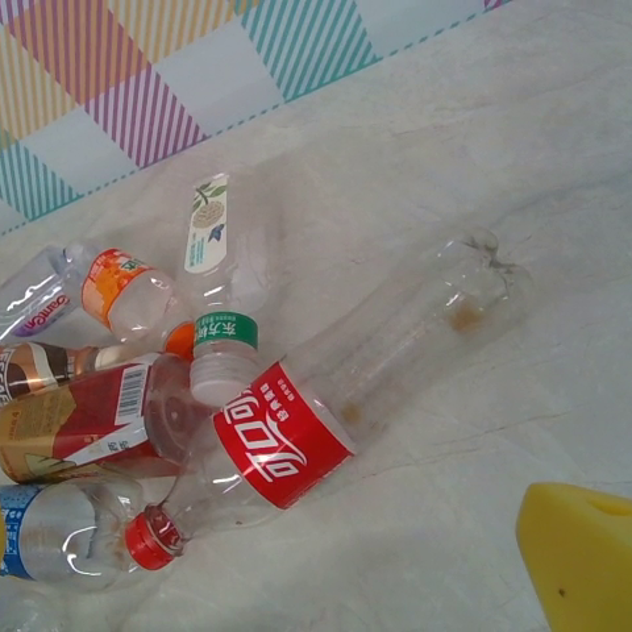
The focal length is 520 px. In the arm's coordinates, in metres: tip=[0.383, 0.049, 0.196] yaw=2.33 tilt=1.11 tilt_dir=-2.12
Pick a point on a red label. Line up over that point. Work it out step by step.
Red label: at (270, 431)
Going straight down, the gripper lands at: (453, 597)
Offset right in the image ≈ -0.058 m
Offset up in the image ≈ 0.069 m
Image right, in the arm's axes = (cos(yaw), sin(yaw)) = (cos(2.33), sin(2.33)) = (-0.688, 0.725)
Image up, in the arm's axes = (-sin(yaw), cos(yaw)) = (-0.725, -0.688)
Move = offset right × image right + offset up × image up = -0.058 × (-0.688, 0.725) + 0.069 × (-0.725, -0.688) = (-0.010, -0.090) m
Goal = tip + move = (0.383, 0.049) + (-0.010, -0.090) = (0.373, -0.041) m
Length of the move = √((-0.010)² + (-0.090)²) = 0.091 m
Lined up before moving (within 0.02 m)? 0.091 ≥ 0.02, so no
